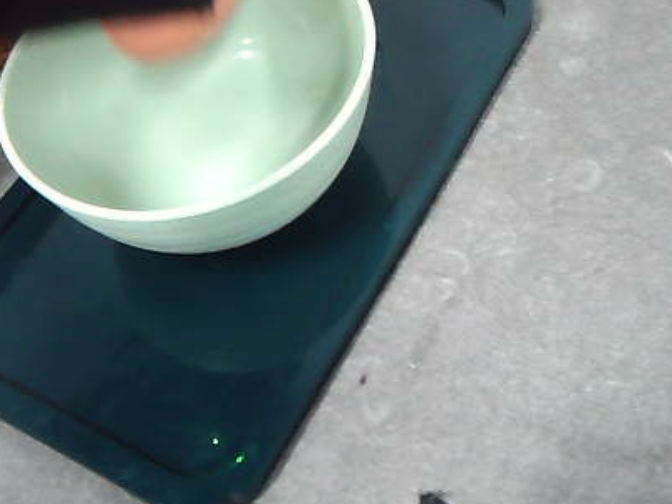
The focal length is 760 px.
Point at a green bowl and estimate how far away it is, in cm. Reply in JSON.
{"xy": [206, 141], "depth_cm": 31.1}
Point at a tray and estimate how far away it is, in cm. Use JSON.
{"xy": [282, 342], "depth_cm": 27.2}
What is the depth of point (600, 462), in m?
0.241
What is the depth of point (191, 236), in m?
0.245
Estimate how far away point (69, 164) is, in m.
0.280
